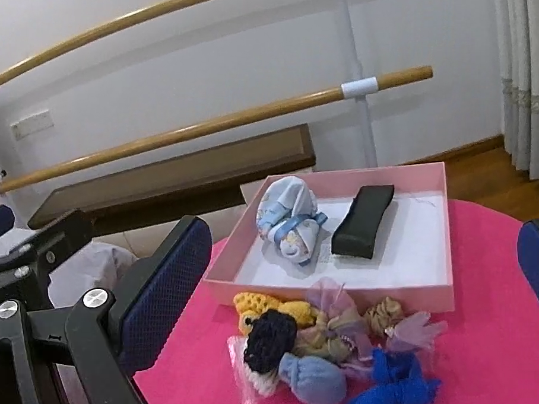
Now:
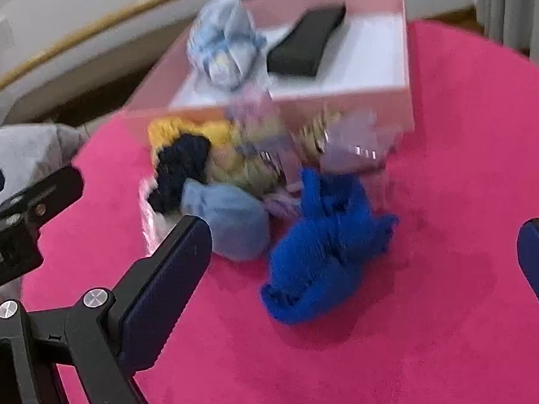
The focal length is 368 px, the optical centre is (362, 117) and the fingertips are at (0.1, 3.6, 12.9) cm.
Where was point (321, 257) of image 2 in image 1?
out of view
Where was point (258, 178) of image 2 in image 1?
[337, 352]
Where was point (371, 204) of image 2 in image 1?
[423, 369]
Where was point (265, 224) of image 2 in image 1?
[343, 385]
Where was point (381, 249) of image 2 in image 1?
[430, 402]
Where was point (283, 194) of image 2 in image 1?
[356, 363]
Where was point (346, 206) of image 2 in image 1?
[408, 375]
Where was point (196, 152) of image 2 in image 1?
[286, 329]
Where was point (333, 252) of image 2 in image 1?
out of view
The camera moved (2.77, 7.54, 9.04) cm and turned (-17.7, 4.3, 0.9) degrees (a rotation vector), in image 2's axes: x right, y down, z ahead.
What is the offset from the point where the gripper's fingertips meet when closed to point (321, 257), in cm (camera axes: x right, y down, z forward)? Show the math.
Same point in image 1: out of view, so can't triangulate
Depth: about 18.5 cm
Right of the camera: about -2.2 cm
Down from the camera: about 7.5 cm
Offset = (right, down, depth) - fingertips = (-2.2, 7.5, 18.5) - (0.1, 3.6, 12.9) = (-2.3, 3.9, 5.6) cm
Between the fingers? no
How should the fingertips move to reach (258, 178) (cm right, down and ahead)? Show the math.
Same point in image 1: (337, 352)
Lens distortion: large, but it has little effect on this depth
Corrected for the turn = (337, 352) rotated by (17.7, -4.3, -0.9) degrees = (316, 216)
Shift in x = 316 - 258 = 58 px
Pixels from centre = 316 - 362 = -46 px
Depth = (focal length * move right - pixels from centre * move ahead) / shift = (368 * 2.77 - (-46) * 9.04) / 58 = (1019.36 - (-415.84)) / 58 = 1435.2 / 58 = 24.7 cm
Right of the camera: about -7.3 cm
Down from the camera: about 4.3 cm
Offset = (right, down, depth) - fingertips = (-7.3, 4.3, 24.7) - (0.1, 3.6, 12.9) = (-7.4, 0.7, 11.8) cm
Between the fingers? no
